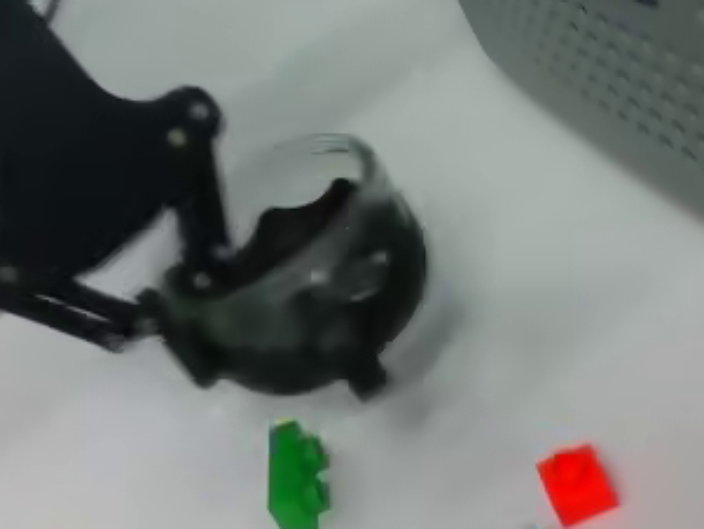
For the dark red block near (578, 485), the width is 0.015 m.
